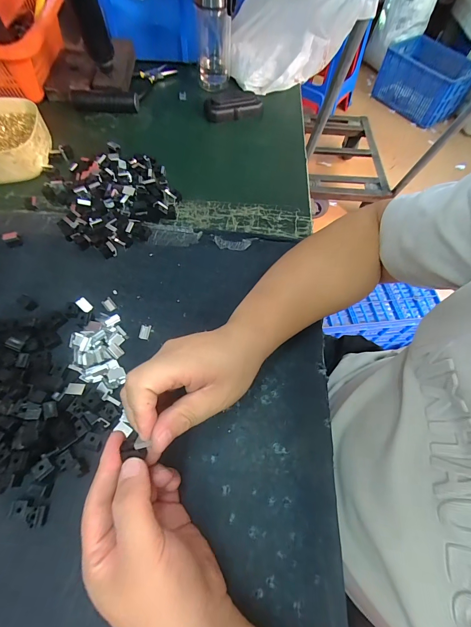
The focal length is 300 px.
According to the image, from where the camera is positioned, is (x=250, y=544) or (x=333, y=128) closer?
(x=250, y=544)

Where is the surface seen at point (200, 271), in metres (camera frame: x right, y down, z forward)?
(-0.047, -0.054, 0.397)

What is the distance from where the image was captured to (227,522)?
26.5 cm

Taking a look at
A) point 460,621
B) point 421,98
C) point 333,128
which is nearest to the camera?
point 460,621

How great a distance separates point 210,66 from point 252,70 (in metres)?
0.086

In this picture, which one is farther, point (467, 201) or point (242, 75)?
point (242, 75)

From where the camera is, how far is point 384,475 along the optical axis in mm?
267

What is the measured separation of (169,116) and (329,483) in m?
0.653

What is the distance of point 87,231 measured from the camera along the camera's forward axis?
0.401m

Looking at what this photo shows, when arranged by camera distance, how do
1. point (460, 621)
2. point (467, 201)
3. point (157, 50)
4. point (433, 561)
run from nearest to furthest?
1. point (460, 621)
2. point (433, 561)
3. point (467, 201)
4. point (157, 50)

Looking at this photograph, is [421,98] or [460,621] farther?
[421,98]

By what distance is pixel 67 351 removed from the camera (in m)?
0.331

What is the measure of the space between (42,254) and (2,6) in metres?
0.460

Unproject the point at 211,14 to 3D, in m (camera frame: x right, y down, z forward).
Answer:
(-0.042, -0.520, 0.530)

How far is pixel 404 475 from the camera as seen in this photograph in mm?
256

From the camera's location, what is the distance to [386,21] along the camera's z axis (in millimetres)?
1880

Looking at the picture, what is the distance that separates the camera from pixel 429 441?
0.256 meters

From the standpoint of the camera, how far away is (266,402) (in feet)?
1.042

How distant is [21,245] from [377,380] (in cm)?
48.3

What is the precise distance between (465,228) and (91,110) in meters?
0.625

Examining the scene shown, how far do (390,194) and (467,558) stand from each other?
1422 millimetres

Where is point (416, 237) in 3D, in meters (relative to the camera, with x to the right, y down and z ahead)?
(0.182, -0.076, 0.300)

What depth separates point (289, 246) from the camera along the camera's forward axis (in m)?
0.428
